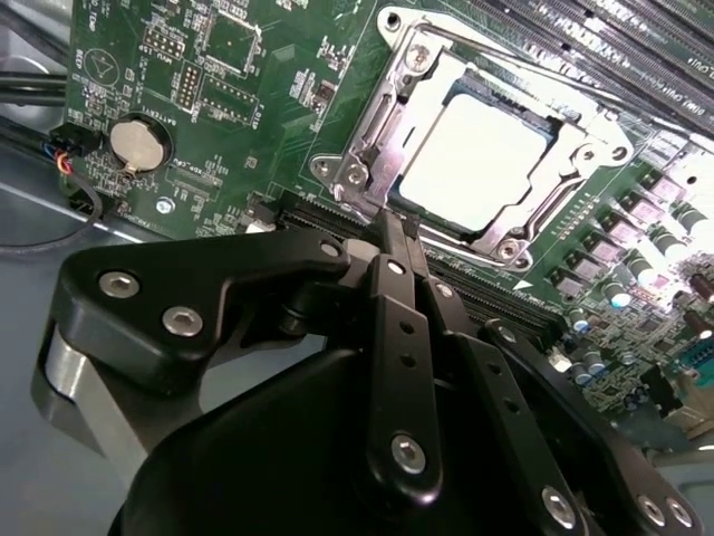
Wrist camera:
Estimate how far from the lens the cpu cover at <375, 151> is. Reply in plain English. The camera is separated from the cpu cover at <375, 151> by 15.9cm.
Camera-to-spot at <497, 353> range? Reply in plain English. The estimated depth of the spot at <497, 353> from the camera is 10.0cm.
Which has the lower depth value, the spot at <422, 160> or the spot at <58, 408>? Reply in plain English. In this photo, of the spot at <422, 160> and the spot at <58, 408>, the one closer to the camera is the spot at <58, 408>.
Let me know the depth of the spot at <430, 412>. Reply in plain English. The photo places the spot at <430, 412> at a depth of 7.2cm.
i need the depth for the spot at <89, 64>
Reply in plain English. The camera is separated from the spot at <89, 64> by 15.4cm.
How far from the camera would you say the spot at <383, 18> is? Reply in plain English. In this image, the depth of the spot at <383, 18> is roughly 13.9cm.
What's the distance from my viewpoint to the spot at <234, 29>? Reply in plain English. The spot at <234, 29> lies at roughly 14.5cm from the camera.
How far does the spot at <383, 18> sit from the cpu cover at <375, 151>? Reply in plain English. The distance from the cpu cover at <375, 151> to the spot at <383, 18> is 4.2cm.
